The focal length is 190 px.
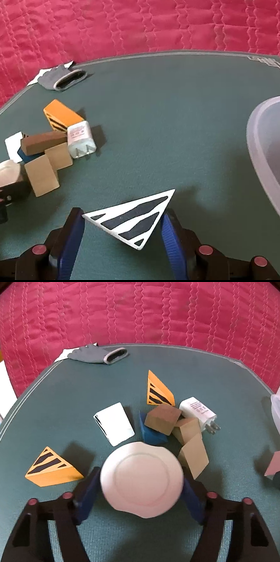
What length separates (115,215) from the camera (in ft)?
0.349

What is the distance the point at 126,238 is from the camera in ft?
0.318

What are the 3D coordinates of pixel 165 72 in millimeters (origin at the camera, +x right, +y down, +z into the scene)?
(53, -138, 378)

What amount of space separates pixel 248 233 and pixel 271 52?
547mm

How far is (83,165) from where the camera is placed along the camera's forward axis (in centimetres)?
20.6

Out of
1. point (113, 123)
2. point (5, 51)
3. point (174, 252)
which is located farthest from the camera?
point (5, 51)

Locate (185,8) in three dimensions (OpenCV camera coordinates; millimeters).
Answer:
(130, -360, 434)

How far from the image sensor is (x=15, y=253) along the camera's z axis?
0.422 ft

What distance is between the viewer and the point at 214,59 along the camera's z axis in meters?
0.415

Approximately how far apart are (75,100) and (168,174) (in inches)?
9.77

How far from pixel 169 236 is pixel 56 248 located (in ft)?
0.187

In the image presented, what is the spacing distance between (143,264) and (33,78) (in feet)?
2.452

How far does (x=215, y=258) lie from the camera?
6.6 centimetres

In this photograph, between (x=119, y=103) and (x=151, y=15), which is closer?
(x=119, y=103)

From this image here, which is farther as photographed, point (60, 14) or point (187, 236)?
point (60, 14)

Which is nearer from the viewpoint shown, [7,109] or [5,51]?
[7,109]

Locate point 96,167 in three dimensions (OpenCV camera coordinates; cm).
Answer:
(-4.6, 2.9, 20.2)

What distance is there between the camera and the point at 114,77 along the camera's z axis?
1.326 feet

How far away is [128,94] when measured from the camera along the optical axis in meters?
0.322

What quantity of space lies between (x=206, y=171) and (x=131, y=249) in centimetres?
9.7

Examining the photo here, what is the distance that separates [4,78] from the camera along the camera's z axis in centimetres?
67.0

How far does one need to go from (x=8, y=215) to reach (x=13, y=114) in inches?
12.08

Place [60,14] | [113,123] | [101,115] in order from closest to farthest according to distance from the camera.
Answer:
[113,123], [101,115], [60,14]
